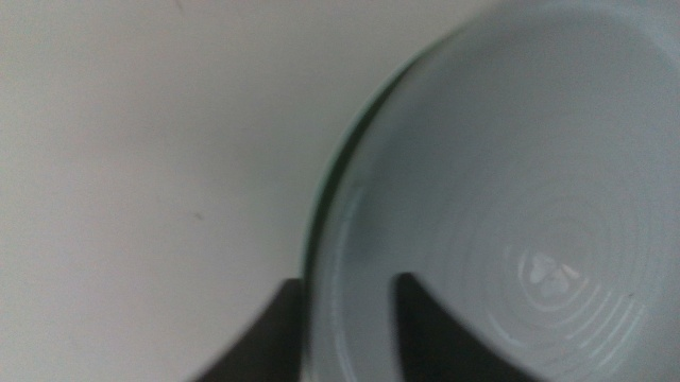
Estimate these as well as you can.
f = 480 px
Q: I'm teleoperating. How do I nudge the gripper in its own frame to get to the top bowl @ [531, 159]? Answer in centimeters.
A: 6.6 right; 1.6 up; 6.8 forward
